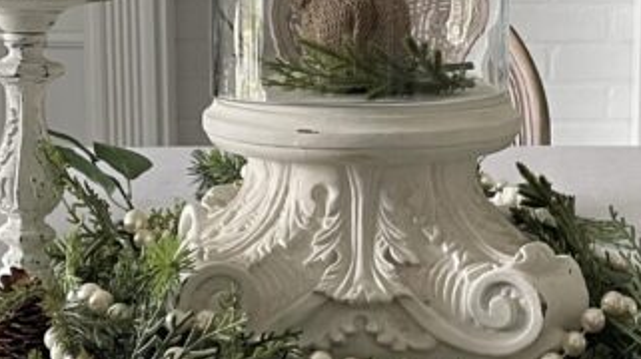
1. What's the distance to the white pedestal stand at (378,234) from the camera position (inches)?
around 61in
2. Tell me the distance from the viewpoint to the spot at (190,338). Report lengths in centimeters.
around 140cm
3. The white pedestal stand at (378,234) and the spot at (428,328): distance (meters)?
around 0.08m
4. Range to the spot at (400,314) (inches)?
around 61in
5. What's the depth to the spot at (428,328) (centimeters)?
around 153cm
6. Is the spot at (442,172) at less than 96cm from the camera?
no
